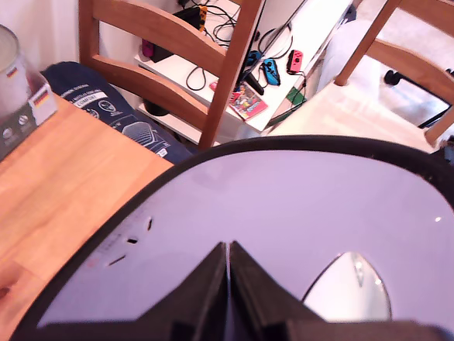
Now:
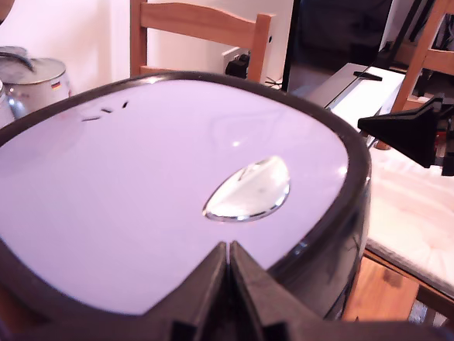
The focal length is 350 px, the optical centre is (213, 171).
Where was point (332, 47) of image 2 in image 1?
out of view
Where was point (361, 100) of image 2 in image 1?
[319, 13]
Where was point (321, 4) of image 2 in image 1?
out of view
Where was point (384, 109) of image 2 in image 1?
[339, 23]
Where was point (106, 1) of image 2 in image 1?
out of view
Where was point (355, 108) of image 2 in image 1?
[313, 23]
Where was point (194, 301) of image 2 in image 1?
on the gripper
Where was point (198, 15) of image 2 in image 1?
out of view
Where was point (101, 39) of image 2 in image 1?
out of view
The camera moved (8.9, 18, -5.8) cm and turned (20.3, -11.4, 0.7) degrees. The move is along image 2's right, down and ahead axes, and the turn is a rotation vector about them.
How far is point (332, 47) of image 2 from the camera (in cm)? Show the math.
In image 1: out of view, so can't triangulate
Estimated depth ≈ 115.8 cm
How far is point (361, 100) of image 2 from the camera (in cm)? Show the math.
In image 1: (319, 13)
Lens distortion: small
Corrected for the turn = (319, 13) rotated by (-20.3, 11.4, -0.7) degrees = (386, 139)
Shift in y = 139 - 100 = 39 px
Pixels from centre = 139 - 171 = -32 px
Depth = (focal length · move down - pixels from centre · move ahead) / shift = (350 · 18 - (-32) · (-5.8)) / 39 = (6300 - 185.6) / 39 = 6114.4 / 39 = 156.8 cm
